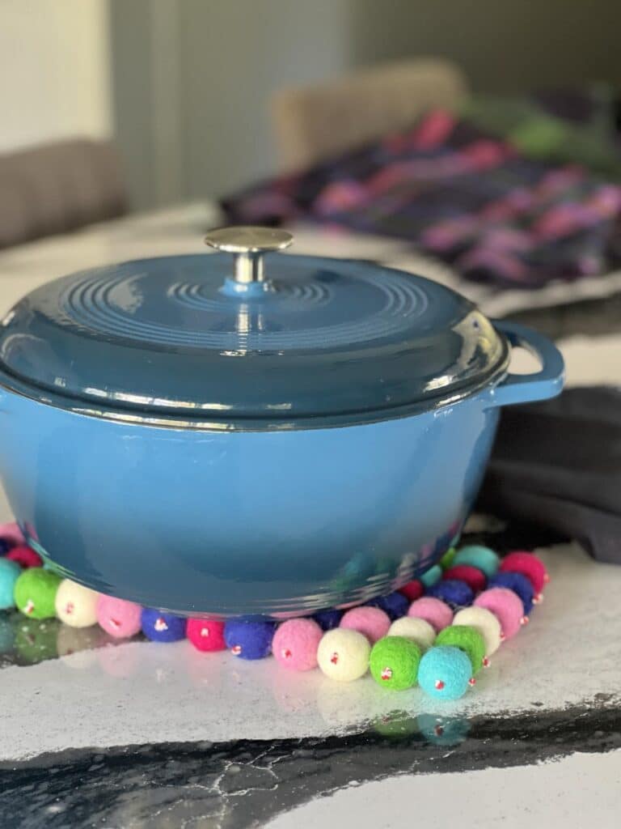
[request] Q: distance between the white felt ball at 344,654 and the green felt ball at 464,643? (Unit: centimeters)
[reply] 5.9 cm
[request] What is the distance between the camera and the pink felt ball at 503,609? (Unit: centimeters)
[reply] 86.1 cm
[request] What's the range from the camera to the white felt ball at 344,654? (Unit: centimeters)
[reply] 81.9 cm
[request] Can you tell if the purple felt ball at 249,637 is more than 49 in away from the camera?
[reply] no
